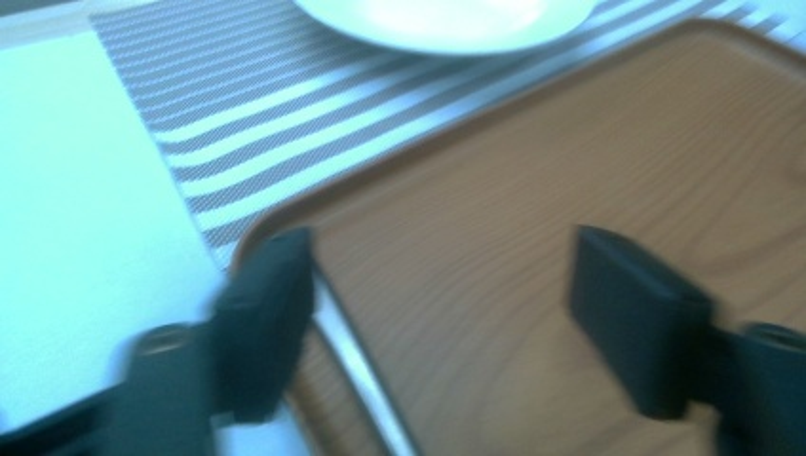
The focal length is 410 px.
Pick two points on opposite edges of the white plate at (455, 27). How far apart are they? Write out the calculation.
Physical span ≈ 14.3 cm
Edge pixels: (331, 27), (575, 27)
Span in pixels = 575 - 331 = 244 px
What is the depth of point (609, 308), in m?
0.083
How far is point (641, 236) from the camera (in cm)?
19.3
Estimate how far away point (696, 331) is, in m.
0.067
